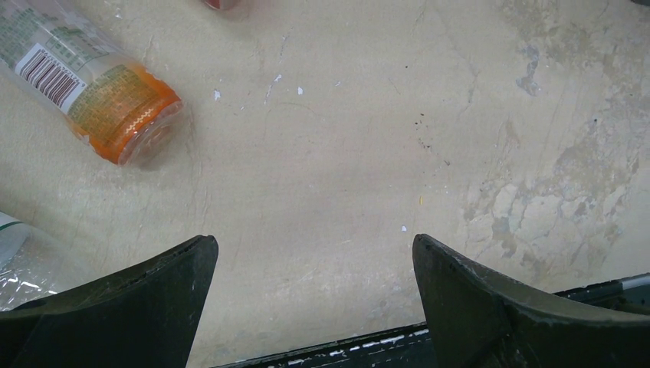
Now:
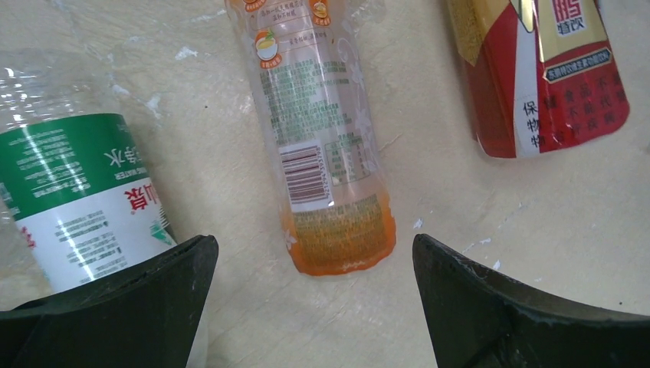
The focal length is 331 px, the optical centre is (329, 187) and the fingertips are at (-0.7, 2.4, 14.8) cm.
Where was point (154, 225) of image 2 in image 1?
out of view
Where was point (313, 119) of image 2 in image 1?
[20, 30]
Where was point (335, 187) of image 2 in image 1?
[78, 72]
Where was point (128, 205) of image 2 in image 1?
out of view
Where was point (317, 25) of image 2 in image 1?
out of view
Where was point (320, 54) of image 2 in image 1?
out of view
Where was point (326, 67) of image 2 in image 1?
out of view
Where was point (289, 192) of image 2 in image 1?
[51, 100]
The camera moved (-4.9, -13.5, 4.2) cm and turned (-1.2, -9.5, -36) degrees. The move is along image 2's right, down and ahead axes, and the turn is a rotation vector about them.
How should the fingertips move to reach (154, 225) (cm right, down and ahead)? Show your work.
Match in image 1: out of view, so can't triangulate
Depth: about 18.0 cm
Right of the camera = (x - centre x) * depth / focal length = (154 - 329) * 18.0 / 331 = -9.5 cm
Down from the camera = (y - centre y) * depth / focal length = (225 - 187) * 18.0 / 331 = 2.1 cm
From the fingertips = (right, down, depth) - fingertips = (-9.5, 2.1, 18.0) - (-0.7, 2.4, 14.8) = (-8.8, -0.3, 3.2) cm
Between the fingers? no
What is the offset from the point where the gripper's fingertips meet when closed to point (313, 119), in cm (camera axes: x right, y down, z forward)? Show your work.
Match in image 1: (20, 30)
Lens distortion: small
Without the rotation = (20, 30) rotated by (1.2, 9.5, 36) degrees = (236, -86)
Shift in y = -86 - 119 = -205 px
Pixels from centre = -86 - 187 = -273 px
Depth = (focal length * move down - pixels from centre * move ahead) / shift = (331 * (-13.5) - (-273) * 4.2) / (-205) = (-4468.5 - (-1146.6)) / (-205) = -3321.9 / (-205) = 16.2 cm
Right of the camera = (x - centre x) * depth / focal length = (313 - 329) * 16.2 / 331 = -0.8 cm
Down from the camera = (y - centre y) * depth / focal length = (119 - 187) * 16.2 / 331 = -3.3 cm
From the fingertips = (right, down, depth) - fingertips = (-0.8, -3.3, 16.2) - (-0.7, 2.4, 14.8) = (-0.1, -5.7, 1.4) cm
Between the fingers? no
